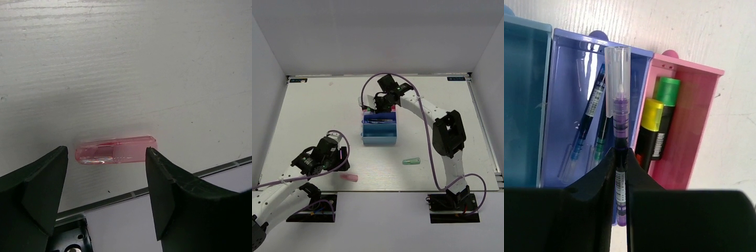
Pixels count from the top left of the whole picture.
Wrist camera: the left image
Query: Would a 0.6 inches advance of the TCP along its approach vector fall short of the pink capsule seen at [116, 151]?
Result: Yes.
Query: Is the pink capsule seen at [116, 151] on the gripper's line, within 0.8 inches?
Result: No.
